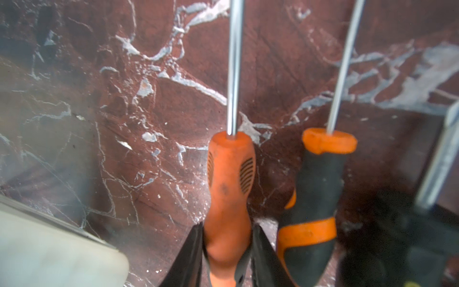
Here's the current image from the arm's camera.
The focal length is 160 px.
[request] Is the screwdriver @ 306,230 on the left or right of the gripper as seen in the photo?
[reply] My answer: right.
